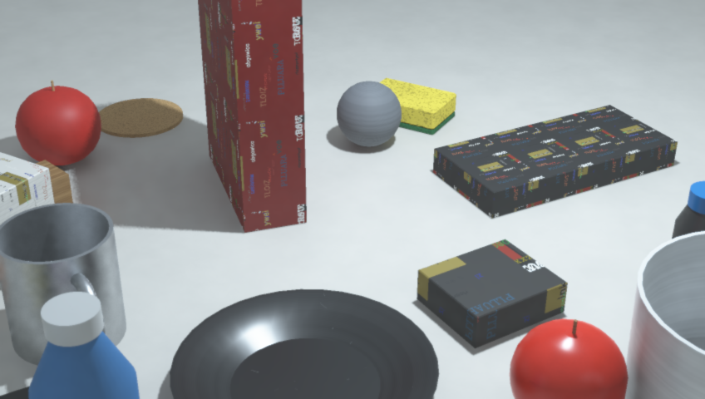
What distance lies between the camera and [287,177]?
88.8cm

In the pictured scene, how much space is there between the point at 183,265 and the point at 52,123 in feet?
0.721

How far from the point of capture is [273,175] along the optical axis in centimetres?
88.3

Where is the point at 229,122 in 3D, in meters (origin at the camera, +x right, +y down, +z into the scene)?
(-0.108, -0.067, 0.890)

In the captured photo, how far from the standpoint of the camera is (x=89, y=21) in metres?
1.378

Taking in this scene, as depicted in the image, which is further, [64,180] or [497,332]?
[64,180]

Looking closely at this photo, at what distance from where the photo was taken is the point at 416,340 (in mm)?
737

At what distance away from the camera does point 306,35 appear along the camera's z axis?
1.334m

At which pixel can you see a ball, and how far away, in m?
[368,113], 1.008 m

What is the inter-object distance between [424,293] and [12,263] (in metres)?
0.309

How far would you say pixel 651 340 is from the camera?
0.642 meters

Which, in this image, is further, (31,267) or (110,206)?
(110,206)

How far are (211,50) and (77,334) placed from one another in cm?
45.3

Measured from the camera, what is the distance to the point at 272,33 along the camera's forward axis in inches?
32.27

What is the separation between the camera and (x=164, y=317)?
0.791m

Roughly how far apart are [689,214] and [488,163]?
23.4 centimetres

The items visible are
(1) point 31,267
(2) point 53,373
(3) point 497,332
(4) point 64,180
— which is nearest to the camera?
(2) point 53,373

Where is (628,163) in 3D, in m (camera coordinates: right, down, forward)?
(0.265, -0.035, 0.980)
